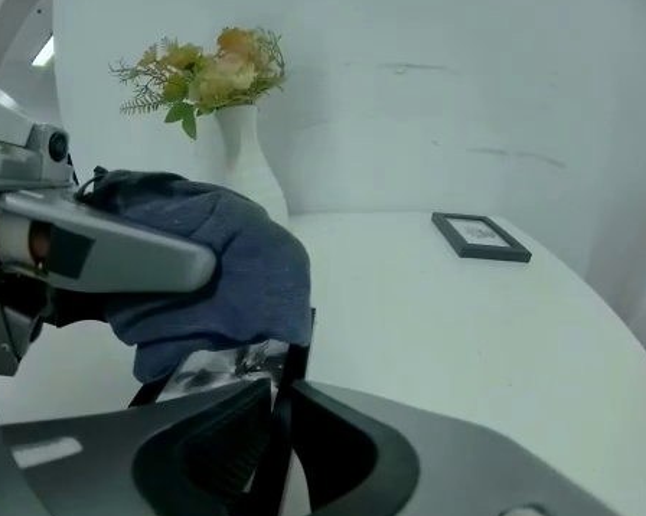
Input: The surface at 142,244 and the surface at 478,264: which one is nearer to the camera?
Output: The surface at 142,244.
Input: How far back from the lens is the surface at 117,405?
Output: 0.094 m.
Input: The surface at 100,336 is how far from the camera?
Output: 0.151 m.
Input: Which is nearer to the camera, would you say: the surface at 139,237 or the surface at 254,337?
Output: The surface at 139,237.
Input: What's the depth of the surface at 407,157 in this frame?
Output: 0.414 m.
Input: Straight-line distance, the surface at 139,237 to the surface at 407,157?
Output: 0.462 m.
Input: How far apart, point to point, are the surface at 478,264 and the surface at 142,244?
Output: 0.336 m.
